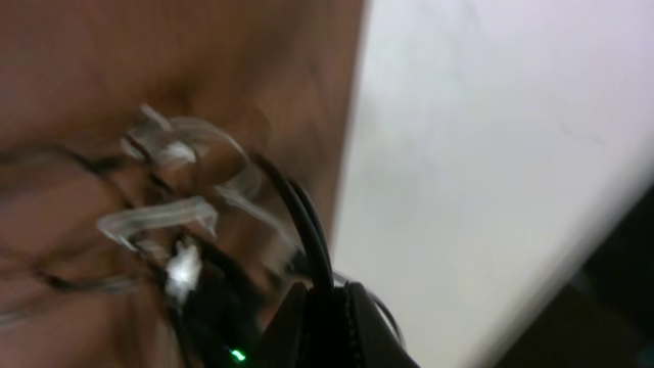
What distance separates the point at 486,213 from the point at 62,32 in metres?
0.494

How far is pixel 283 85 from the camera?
0.429m

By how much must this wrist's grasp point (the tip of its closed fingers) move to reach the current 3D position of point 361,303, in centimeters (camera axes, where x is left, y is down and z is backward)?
(-0.8, -0.6, 1.7)

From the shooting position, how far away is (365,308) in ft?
0.249

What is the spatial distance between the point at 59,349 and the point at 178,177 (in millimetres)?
255

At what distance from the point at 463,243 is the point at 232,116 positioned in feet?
1.253

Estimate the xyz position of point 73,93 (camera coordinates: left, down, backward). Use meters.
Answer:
(0.214, -0.076, -0.273)

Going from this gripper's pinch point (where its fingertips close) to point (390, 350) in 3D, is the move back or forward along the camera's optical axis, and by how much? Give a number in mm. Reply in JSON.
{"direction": "back", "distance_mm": 36}

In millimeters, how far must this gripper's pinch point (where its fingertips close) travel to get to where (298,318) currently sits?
25

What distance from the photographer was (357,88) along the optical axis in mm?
535

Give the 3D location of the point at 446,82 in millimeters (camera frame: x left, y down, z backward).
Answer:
(-150, -132, -427)

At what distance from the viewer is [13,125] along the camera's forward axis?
25.7cm

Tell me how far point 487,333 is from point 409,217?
0.231m

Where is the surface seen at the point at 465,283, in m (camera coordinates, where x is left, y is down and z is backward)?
(-0.221, 0.161, -0.537)

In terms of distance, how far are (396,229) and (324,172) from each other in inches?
6.60

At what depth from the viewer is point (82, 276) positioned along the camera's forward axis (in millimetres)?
360

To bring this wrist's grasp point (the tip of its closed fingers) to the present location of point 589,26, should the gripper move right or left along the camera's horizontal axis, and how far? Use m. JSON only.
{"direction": "right", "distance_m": 0.242}

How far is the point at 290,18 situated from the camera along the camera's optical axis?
15.14 inches

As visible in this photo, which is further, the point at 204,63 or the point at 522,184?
the point at 522,184

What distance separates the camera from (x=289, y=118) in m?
0.467

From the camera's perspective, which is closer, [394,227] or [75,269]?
[75,269]

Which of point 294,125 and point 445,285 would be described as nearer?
point 294,125

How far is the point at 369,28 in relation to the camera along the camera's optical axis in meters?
0.477

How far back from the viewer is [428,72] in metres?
0.438

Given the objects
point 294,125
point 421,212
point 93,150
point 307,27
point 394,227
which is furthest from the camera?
point 394,227

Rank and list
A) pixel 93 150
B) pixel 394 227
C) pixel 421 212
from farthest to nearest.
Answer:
1. pixel 394 227
2. pixel 421 212
3. pixel 93 150

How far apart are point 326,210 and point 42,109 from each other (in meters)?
0.481
